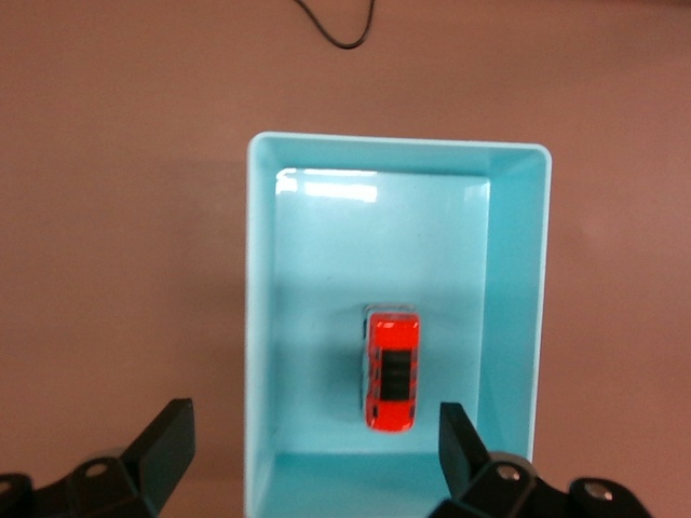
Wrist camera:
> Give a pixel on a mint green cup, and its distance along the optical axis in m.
No mint green cup in view, so I can't say.
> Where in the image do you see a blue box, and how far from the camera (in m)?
[516, 281], 0.38 meters
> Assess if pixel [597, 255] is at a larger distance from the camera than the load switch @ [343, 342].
I don't see any load switch in this image.
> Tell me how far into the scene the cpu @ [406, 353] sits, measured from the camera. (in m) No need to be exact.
I can't spot any cpu.
